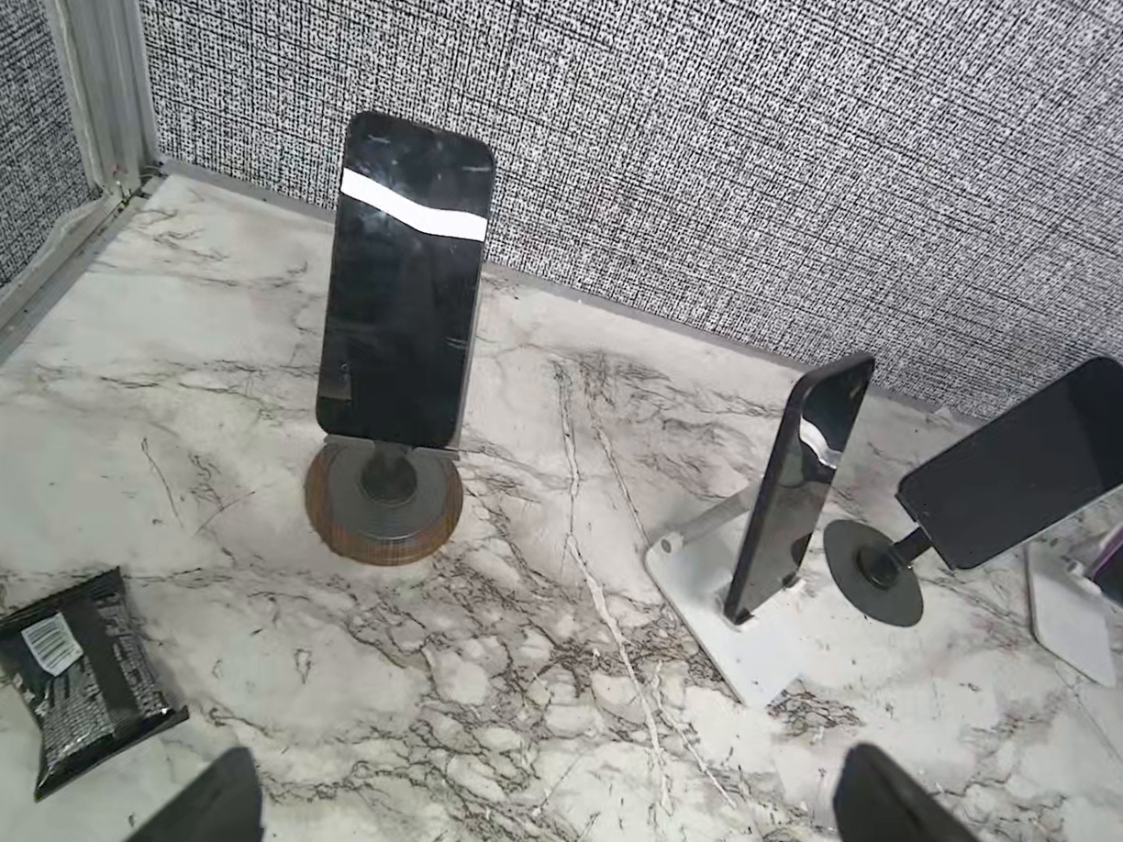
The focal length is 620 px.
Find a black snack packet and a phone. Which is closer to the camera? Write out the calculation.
Black snack packet: at (71, 651), depth ≈ 26.1 cm
Phone: at (419, 173), depth ≈ 29.5 cm
Compare the depths: 26.1 < 29.5
Closer to the camera: black snack packet
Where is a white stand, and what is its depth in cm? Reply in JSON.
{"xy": [761, 651], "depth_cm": 39.1}
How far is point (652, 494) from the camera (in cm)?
45.1
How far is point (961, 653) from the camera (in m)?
0.45
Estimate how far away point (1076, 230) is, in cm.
55.3
